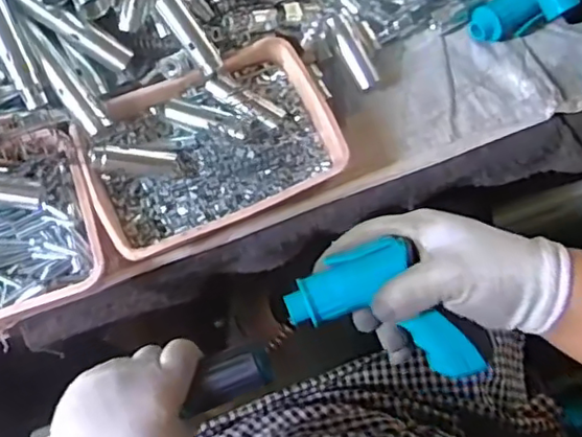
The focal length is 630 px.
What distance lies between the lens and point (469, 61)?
1.981 ft

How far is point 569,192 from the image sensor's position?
1.030 meters

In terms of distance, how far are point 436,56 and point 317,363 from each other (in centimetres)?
58.6

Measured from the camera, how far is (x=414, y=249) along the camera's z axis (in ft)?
1.352

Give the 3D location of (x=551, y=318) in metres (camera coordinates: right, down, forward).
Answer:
(0.164, 0.063, 0.407)

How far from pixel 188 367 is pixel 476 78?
379 millimetres

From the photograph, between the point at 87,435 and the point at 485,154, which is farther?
the point at 485,154

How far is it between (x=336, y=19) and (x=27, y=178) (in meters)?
0.300

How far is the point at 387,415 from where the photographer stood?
0.576m

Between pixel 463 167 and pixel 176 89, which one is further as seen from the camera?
pixel 463 167

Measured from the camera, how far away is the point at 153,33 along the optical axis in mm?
528

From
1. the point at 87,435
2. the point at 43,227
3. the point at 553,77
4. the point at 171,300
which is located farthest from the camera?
the point at 553,77

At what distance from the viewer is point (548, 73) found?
59.9cm

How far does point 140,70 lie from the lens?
21.05 inches

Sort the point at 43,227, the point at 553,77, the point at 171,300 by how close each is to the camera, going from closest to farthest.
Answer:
the point at 43,227 < the point at 171,300 < the point at 553,77

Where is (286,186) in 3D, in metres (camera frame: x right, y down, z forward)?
(-0.004, -0.027, 0.524)

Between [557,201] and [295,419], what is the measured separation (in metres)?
0.671

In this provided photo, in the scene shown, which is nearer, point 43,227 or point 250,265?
point 43,227

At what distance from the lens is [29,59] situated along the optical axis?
48.3 cm

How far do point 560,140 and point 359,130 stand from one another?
186mm

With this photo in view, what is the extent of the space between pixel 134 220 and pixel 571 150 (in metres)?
0.399

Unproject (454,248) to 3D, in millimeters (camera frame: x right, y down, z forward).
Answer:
(101, 19, 397)

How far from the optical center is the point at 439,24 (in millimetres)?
606
